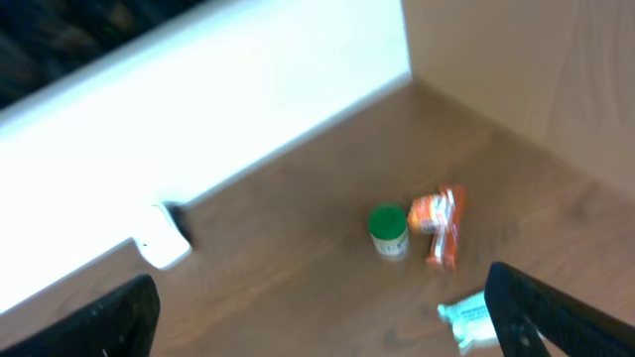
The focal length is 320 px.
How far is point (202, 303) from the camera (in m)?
0.654
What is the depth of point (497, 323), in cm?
9.1
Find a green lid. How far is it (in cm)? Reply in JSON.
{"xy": [387, 219], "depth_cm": 56.0}
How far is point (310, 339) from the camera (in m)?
0.551
